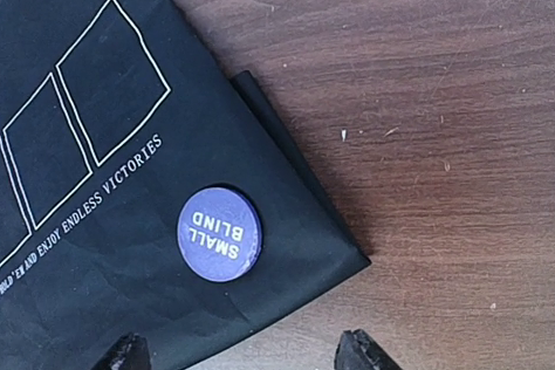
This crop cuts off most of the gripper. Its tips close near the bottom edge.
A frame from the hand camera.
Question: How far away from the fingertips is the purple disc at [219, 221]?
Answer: 3.9 in

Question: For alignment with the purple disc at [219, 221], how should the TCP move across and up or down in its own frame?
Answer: 0.4 in to the left and 1.0 in down

